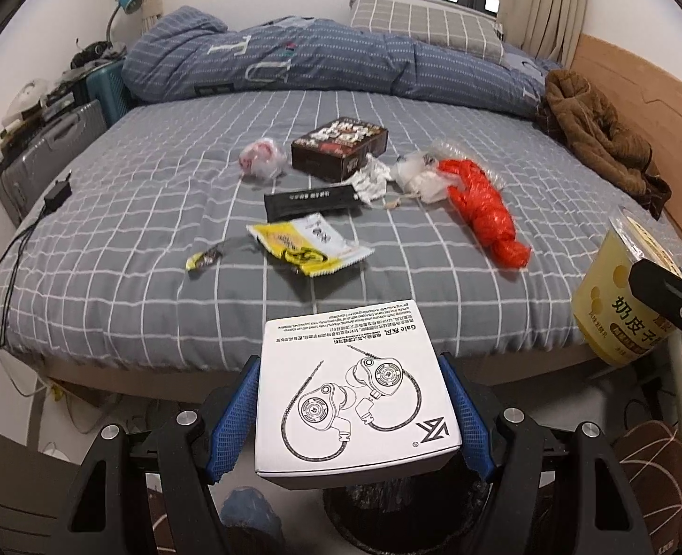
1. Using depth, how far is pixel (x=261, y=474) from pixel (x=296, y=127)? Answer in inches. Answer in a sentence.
Pixel (x=261, y=474) and pixel (x=296, y=127) sit about 23.8 in from each other.
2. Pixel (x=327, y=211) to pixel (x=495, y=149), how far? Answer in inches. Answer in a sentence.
Taking depth into account, pixel (x=327, y=211) and pixel (x=495, y=149) are 19.5 in apart.
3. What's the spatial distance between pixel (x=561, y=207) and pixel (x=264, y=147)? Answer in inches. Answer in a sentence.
Pixel (x=561, y=207) and pixel (x=264, y=147) are 20.9 in apart.
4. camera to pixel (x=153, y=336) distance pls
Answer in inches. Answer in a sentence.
The distance from the camera to pixel (x=153, y=336) comes out to 9.9 in.
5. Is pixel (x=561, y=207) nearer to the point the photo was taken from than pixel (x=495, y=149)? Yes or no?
yes
